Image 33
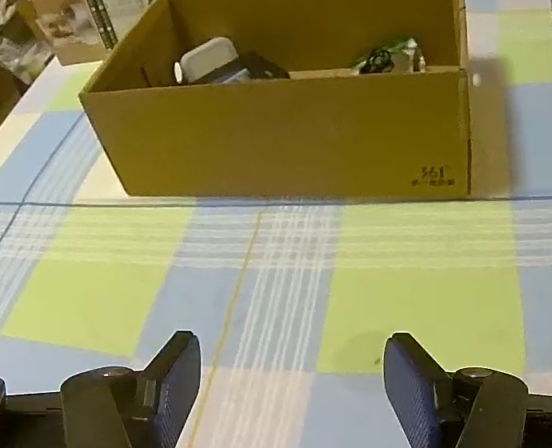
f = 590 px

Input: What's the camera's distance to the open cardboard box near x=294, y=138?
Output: 490 millimeters
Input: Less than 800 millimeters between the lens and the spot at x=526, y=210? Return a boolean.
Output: True
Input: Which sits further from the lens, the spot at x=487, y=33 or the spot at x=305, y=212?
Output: The spot at x=487, y=33
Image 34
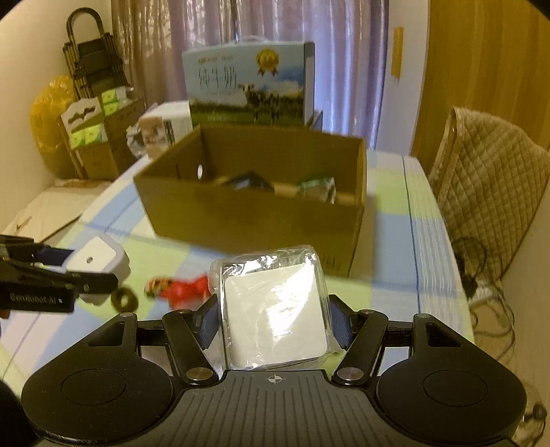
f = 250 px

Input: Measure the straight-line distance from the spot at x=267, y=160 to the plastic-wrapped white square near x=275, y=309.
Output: 421 millimeters
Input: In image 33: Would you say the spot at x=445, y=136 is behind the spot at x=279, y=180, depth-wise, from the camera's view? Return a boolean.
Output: False
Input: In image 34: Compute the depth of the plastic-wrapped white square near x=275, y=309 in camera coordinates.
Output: 126 millimeters
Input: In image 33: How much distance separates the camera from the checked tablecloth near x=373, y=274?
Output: 467 millimeters
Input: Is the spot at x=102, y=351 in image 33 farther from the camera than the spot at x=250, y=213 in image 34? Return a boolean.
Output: True
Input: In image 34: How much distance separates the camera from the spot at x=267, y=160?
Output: 500 millimeters
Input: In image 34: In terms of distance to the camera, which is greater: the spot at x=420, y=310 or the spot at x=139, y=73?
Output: The spot at x=139, y=73
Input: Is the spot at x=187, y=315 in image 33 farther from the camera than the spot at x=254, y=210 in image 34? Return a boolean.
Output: True
